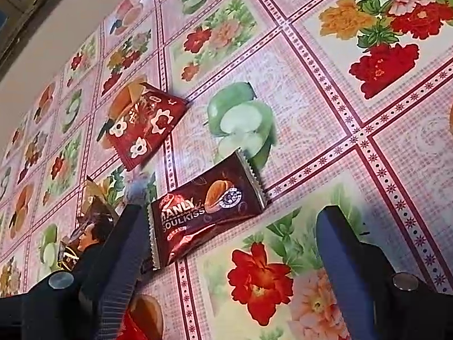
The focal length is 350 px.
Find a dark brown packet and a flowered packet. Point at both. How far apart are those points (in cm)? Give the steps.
Dark brown packet: pixel (205, 217), depth ≈ 18.9 cm
Flowered packet: pixel (145, 128), depth ≈ 27.7 cm
Gap across the image ≈ 7.2 cm
Depth gap = 27.7 - 18.9 = 8.8 cm
Distance = √(gap across the image² + depth gap²) = √(7.2² + 8.8²) = 11.4 cm
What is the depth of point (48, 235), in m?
0.328
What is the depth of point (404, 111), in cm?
15.6
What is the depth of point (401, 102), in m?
0.160
